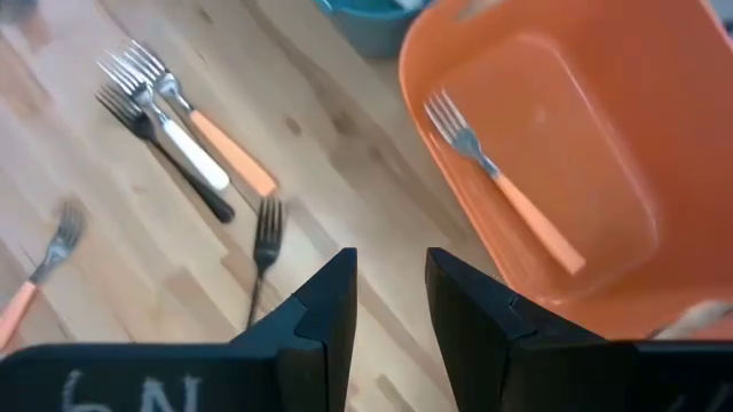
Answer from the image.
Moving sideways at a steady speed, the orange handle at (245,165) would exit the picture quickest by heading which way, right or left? left
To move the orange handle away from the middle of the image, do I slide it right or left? left
